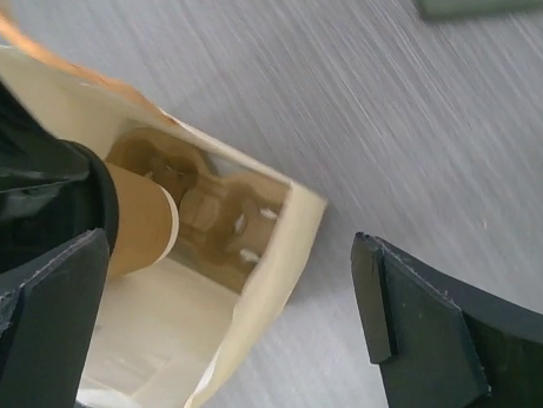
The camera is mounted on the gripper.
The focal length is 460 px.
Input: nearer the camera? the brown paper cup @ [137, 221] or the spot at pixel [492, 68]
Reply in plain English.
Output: That's the brown paper cup @ [137, 221].
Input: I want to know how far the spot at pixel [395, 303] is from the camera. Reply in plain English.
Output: About 12.0 centimeters from the camera.
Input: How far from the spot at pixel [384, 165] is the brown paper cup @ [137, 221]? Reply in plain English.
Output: Close to 26.3 centimeters.
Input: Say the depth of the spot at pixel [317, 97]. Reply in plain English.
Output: 46.1 centimeters.
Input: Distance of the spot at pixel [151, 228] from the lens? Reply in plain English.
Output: 29.3 centimeters.
